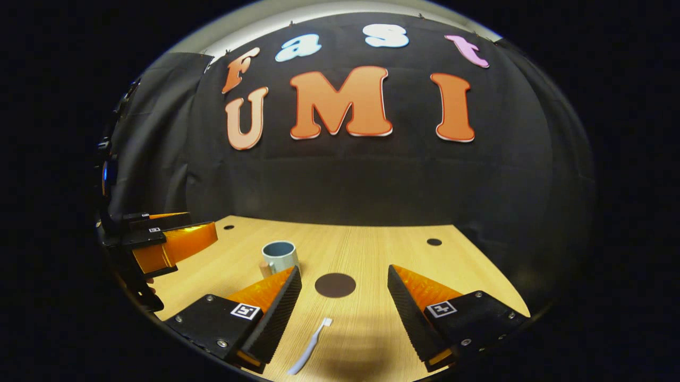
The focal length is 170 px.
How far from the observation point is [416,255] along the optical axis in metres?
0.408

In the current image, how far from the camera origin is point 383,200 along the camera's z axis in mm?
587

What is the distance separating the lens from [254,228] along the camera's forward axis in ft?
1.967

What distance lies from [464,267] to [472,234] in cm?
31.6

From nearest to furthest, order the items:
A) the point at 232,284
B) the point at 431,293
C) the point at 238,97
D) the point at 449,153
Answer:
the point at 431,293 → the point at 232,284 → the point at 449,153 → the point at 238,97

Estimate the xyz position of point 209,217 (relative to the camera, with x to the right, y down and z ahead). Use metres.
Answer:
(-0.823, 0.158, 0.807)

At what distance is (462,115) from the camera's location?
0.396m

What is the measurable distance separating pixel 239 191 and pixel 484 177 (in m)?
1.053

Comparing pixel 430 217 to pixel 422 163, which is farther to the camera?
pixel 430 217

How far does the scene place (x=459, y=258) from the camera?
35.9cm

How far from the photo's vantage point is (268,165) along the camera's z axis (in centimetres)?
64.8

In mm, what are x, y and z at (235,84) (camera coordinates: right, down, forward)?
(-545, -639, 549)

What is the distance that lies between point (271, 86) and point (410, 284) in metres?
0.797

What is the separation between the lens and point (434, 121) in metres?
0.437

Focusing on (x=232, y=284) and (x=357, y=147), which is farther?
(x=357, y=147)

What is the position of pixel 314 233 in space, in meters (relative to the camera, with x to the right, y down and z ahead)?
(-0.096, 0.151, 0.579)

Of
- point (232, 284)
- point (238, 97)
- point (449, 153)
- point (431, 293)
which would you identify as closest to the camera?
point (431, 293)

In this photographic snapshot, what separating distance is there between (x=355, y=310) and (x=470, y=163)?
588 millimetres

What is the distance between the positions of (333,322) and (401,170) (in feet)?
1.682

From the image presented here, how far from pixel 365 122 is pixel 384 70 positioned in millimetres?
238

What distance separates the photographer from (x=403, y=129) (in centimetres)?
47.7

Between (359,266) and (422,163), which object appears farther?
(422,163)

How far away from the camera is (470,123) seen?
0.397 m
